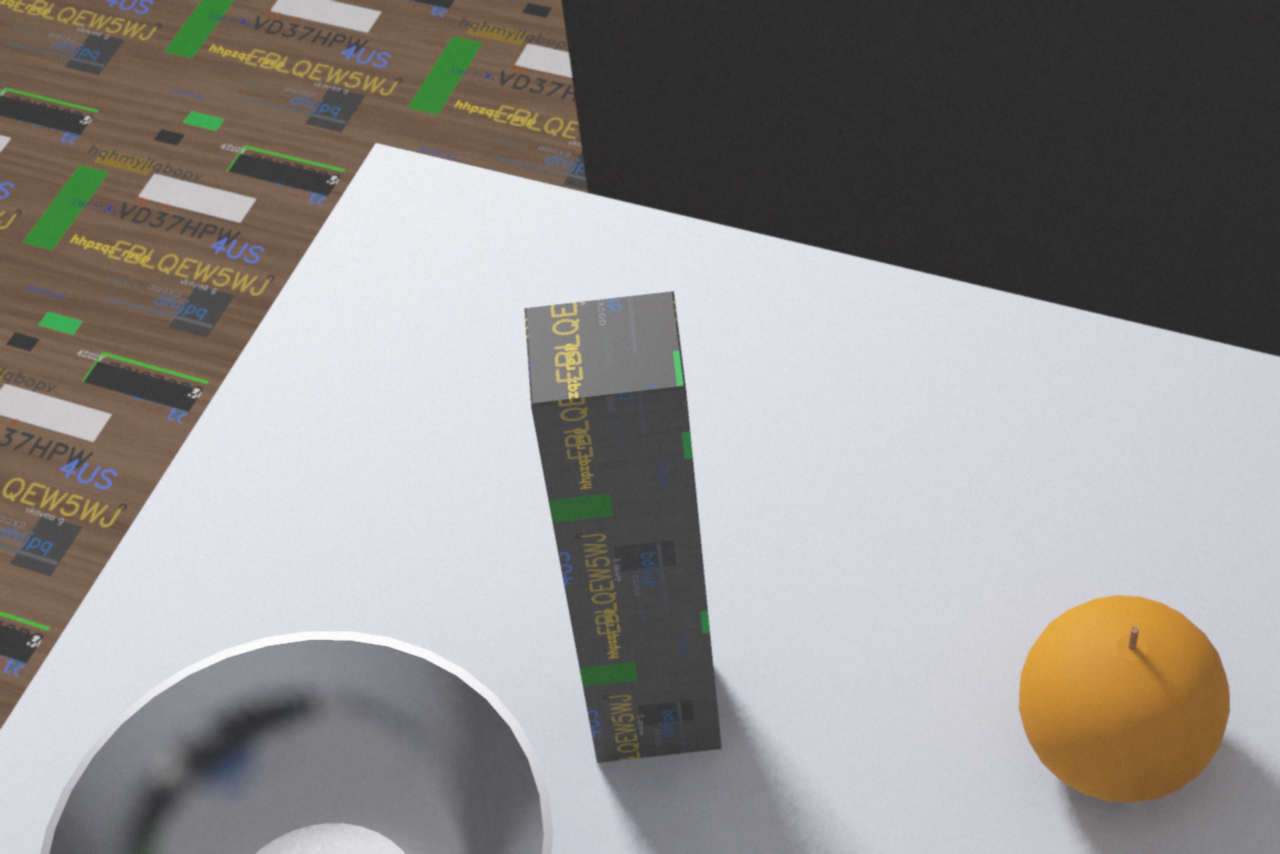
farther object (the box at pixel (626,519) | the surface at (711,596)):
surface at (711,596)
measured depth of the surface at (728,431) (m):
0.871
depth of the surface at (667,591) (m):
0.706
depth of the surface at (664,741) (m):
0.777
